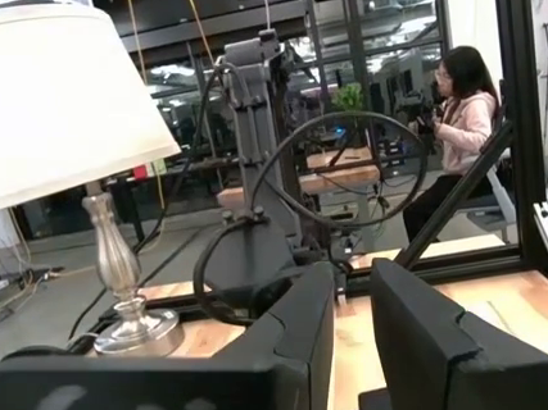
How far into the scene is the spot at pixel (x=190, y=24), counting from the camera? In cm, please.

The depth of the spot at pixel (x=190, y=24) is 452.5 centimetres.

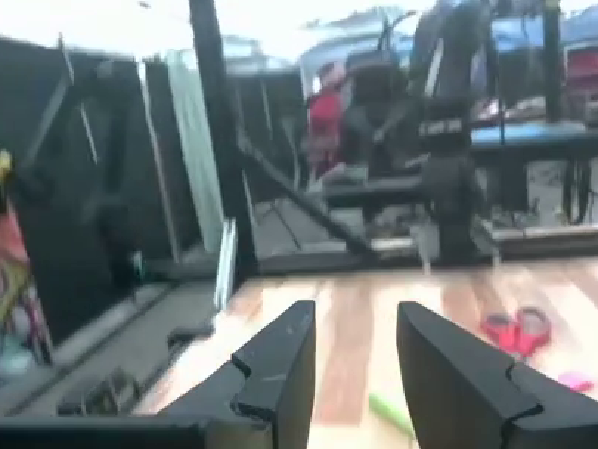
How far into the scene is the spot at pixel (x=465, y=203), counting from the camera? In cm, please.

The depth of the spot at pixel (x=465, y=203) is 74.2 centimetres.

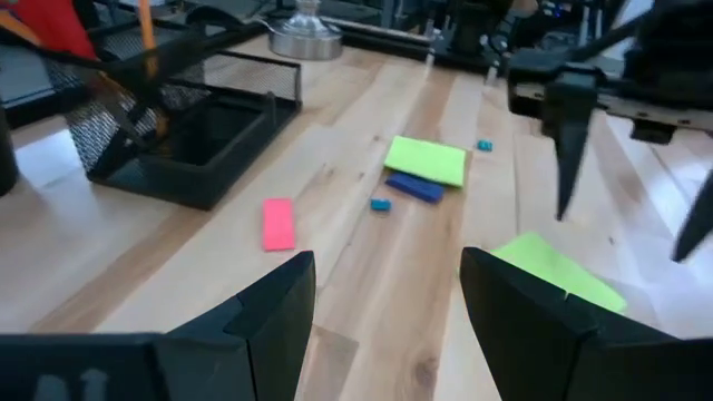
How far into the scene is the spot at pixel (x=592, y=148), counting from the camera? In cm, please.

The depth of the spot at pixel (x=592, y=148) is 43.4 centimetres.

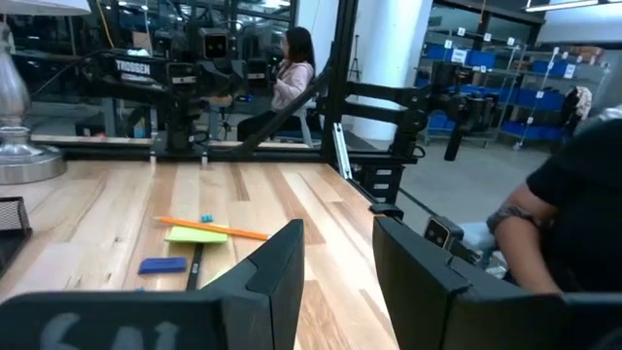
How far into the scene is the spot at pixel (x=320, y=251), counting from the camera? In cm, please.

The depth of the spot at pixel (x=320, y=251) is 44.0 centimetres.

